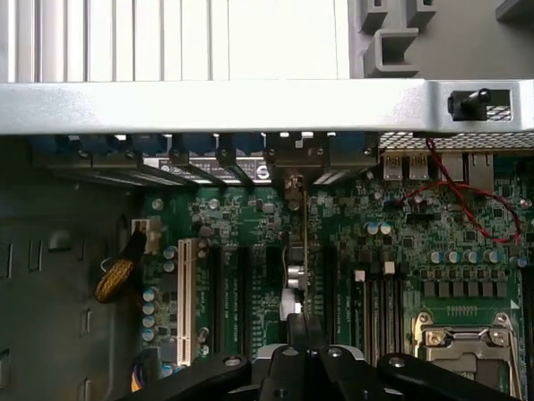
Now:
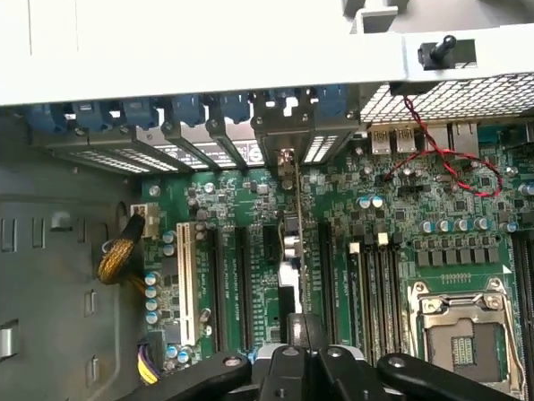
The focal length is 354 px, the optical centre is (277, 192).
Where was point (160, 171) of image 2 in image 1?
[164, 185]
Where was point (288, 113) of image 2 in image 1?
[302, 145]
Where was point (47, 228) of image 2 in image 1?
[44, 250]
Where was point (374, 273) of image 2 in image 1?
[377, 301]
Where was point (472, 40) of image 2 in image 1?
[507, 91]
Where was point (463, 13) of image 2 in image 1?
[485, 37]
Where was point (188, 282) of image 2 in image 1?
[187, 300]
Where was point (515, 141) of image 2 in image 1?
[531, 173]
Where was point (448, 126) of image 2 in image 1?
[464, 156]
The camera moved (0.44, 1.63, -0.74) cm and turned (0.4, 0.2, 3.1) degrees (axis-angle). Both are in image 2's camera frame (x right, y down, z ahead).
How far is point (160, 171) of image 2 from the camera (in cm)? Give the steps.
Same point in image 1: (164, 185)
Lens distortion: small
With the camera's turn undone = (164, 185) rotated by (-0.4, -0.2, -3.1) degrees = (162, 194)
Shift in y = 194 - 171 = 23 px
Pixels from centre = 194 - 192 = 2 px
Depth = (focal length · move down - pixels from centre · move ahead) / shift = (354 · 1.63 - 2 · (-0.74)) / 23 = (577.02 - (-1.48)) / 23 = 578.5 / 23 = 25.2 cm
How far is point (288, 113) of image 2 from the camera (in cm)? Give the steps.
Same point in image 1: (302, 145)
Lens distortion: small
With the camera's turn undone = (302, 145) rotated by (-0.4, -0.2, -3.1) degrees = (298, 146)
Shift in y = 146 - 113 = 33 px
Pixels from centre = 146 - 192 = -46 px
Depth = (focal length · move down - pixels from centre · move ahead) / shift = (354 · 1.63 - (-46) · (-0.74)) / 33 = (577.02 - 34.04) / 33 = 542.98 / 33 = 16.5 cm
